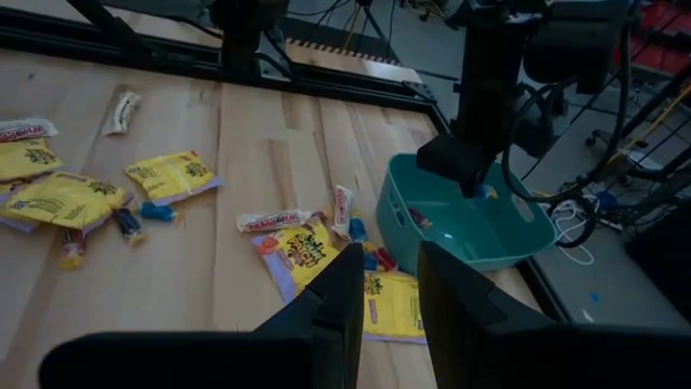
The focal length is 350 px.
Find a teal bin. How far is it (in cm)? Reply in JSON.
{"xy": [492, 231], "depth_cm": 50.0}
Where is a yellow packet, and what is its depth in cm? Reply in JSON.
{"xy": [174, 176], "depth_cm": 38.6}
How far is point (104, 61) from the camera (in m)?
0.495
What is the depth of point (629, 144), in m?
2.682
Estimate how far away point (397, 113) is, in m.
0.660
